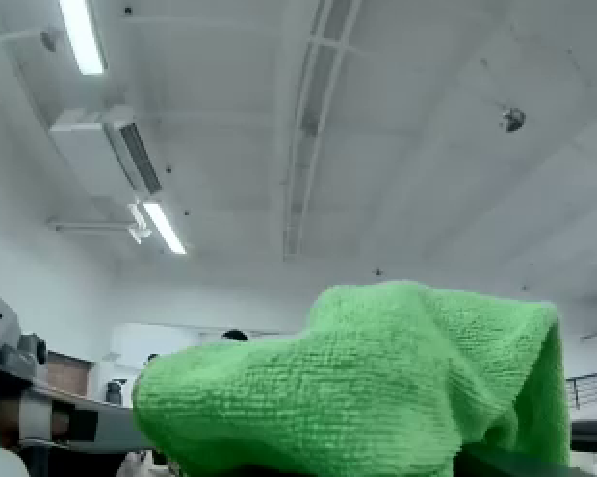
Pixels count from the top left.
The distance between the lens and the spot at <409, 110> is 259.3 cm.
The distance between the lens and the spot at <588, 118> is 189.4 cm.
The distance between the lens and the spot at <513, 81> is 199.6 cm.
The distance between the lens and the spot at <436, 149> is 287.0 cm.
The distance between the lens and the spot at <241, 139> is 318.9 cm.
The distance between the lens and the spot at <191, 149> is 337.9 cm.
